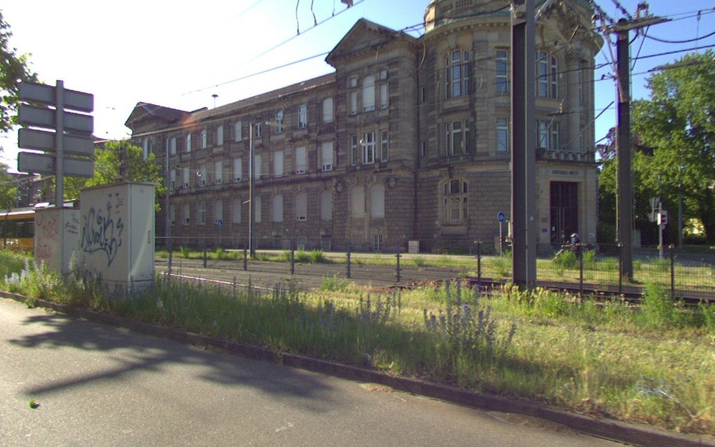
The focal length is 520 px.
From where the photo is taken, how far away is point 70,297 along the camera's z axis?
9.25 meters

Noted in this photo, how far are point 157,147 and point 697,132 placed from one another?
65.5m

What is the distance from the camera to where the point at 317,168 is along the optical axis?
49.6 m

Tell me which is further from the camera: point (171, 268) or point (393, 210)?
point (393, 210)

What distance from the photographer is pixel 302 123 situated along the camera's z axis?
169ft

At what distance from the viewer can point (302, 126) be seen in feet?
169

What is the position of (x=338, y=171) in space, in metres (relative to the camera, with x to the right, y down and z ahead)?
(-1.74, -4.58, 46.34)

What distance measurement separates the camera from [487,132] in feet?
129

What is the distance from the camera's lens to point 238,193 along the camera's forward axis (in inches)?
2258

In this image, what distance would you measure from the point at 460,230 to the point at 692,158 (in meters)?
33.7

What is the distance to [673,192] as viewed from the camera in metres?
71.8

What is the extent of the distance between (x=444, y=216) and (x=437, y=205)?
3.42 ft

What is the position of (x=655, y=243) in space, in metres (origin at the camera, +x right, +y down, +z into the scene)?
(41.98, 2.71, 75.31)

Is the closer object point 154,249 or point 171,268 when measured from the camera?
point 154,249

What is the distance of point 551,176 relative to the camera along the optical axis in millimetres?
38676

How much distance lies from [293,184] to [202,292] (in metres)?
43.7

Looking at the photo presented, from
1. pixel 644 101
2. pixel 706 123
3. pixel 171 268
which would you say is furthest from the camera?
pixel 644 101

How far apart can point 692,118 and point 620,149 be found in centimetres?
5432

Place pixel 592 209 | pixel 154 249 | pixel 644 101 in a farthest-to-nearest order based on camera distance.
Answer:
1. pixel 644 101
2. pixel 592 209
3. pixel 154 249

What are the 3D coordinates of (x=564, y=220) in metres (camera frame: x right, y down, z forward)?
(15.51, -0.24, 39.70)

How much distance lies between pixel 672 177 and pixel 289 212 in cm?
5019

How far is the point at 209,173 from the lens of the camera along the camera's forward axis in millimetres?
61118

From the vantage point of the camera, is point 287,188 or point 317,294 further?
point 287,188
